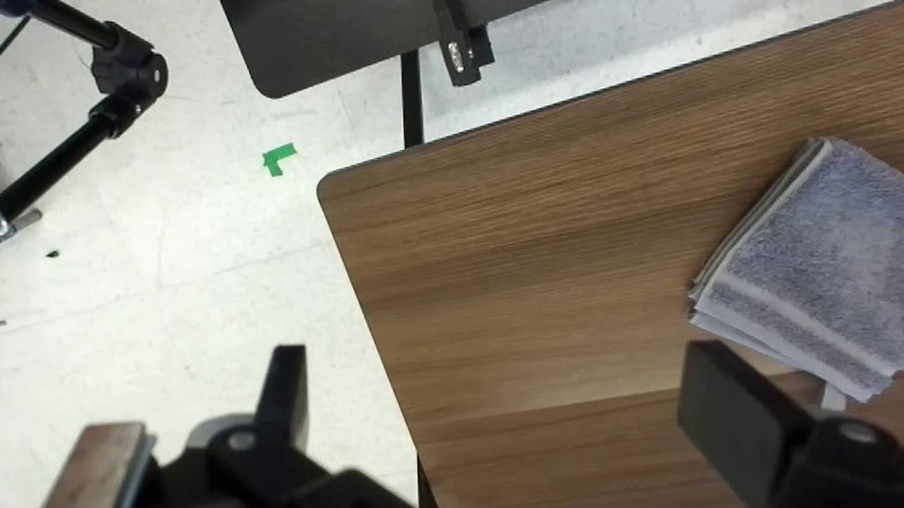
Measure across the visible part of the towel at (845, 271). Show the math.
Real span ≈ 17.9 cm
Edge pixels: (794, 367), (899, 170)
Span in the image = √((899 − 794)² + (367 − 170)²) = 223 px
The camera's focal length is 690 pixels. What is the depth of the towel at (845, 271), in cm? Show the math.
Distance = focal length × real span / span in the image = 690 × 17.9 / 223 = 55.4 cm
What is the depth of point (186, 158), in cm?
155.6
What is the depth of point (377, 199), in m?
0.651
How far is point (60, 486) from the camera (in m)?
0.101
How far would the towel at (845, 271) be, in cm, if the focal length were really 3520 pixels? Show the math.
Distance = focal length × real span / span in the image = 3520 × 17.9 / 223 = 282.5 cm
